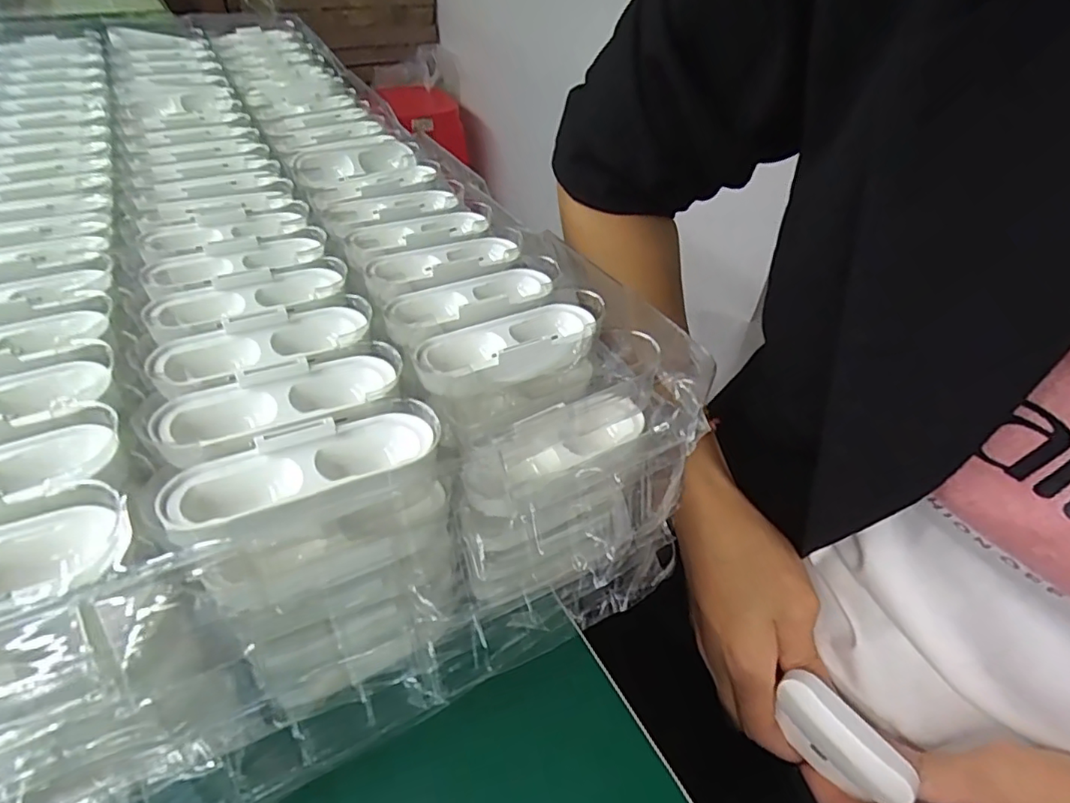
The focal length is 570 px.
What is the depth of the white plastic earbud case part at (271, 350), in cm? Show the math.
Endpoints: (146, 373), (368, 317)
Physical size ≈ 7.6 cm
Size in the image = sqrt((368 - 146)^2 + (373 - 317)^2) = 229 px
Depth = focal length * physical size / size in the image = 570 * 7.6 / 229 = 18.9 cm
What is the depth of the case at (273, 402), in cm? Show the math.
Endpoints: (150, 434), (395, 367)
Physical size ≈ 7.6 cm
Size in the image = sqrt((395 - 150)^2 + (434 - 367)^2) = 254 px
Depth = focal length * physical size / size in the image = 570 * 7.6 / 254 = 17.1 cm
